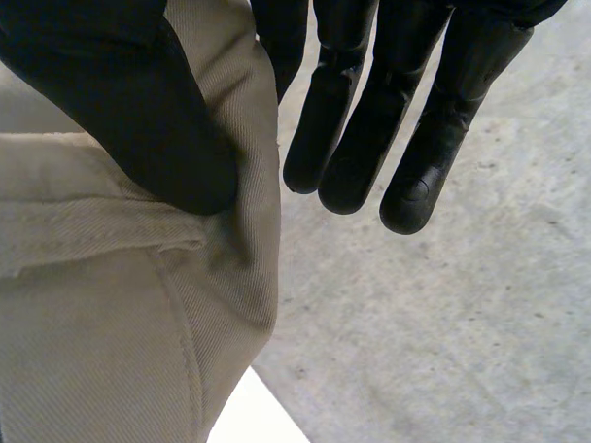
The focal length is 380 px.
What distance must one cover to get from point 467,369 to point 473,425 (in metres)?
0.09

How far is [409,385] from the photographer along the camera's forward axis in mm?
658

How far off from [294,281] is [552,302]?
0.43 metres

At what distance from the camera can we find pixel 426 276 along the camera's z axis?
26.05 inches

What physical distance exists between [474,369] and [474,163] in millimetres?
340

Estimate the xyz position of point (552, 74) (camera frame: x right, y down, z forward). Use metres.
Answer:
(0.411, -0.235, 0.616)

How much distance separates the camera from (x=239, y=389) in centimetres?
68.8

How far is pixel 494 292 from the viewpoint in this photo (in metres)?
0.62

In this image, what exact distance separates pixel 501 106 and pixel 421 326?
1.290ft

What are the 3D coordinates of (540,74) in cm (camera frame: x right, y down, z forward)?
(39.6, -23.8, 62.1)

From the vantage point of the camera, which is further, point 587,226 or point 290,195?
point 290,195

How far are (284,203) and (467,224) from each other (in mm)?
333

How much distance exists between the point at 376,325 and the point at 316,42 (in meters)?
0.56

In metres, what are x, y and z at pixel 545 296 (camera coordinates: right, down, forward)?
(0.389, 0.117, 0.598)

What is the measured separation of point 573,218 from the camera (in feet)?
1.94

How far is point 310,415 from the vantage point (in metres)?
0.71

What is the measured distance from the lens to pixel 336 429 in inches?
27.32

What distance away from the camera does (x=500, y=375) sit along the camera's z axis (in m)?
0.61

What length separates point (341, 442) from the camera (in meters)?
0.69
